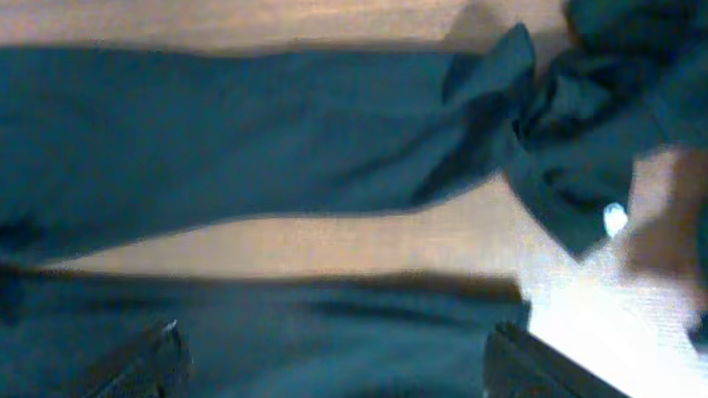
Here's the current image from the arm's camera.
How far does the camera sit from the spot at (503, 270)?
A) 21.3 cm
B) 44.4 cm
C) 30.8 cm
C
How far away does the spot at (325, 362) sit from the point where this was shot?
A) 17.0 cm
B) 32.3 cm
B
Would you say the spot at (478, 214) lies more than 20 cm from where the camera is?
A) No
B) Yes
B
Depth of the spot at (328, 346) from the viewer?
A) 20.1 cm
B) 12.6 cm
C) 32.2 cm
C
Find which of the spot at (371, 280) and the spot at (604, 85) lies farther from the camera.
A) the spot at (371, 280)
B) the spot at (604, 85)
A
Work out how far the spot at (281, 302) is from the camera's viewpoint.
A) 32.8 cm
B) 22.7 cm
A
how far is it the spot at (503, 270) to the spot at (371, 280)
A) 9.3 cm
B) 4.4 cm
A
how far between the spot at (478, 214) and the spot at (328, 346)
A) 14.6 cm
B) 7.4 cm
A
